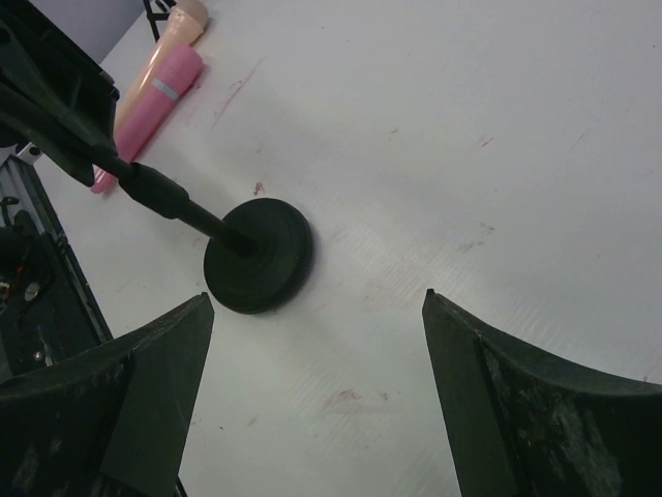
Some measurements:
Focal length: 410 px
> distance from camera to point column 374, row 155?
A: 192mm B: 97mm C: 742mm D: 377mm
D
> distance from camera to point column 582, row 185?
A: 521mm B: 286mm
B
> distance from camera to point column 451, row 157?
A: 341mm B: 210mm
A
> distance from camera to point column 4, row 181?
A: 396mm B: 213mm C: 738mm
C
> distance from camera to point column 299, row 40?
A: 345mm B: 170mm C: 242mm D: 492mm
D
> distance from camera to point column 492, row 242?
A: 174mm B: 300mm
B
> Can you estimate how far point column 582, row 185 is from point column 299, row 40?
A: 366mm B: 211mm
A
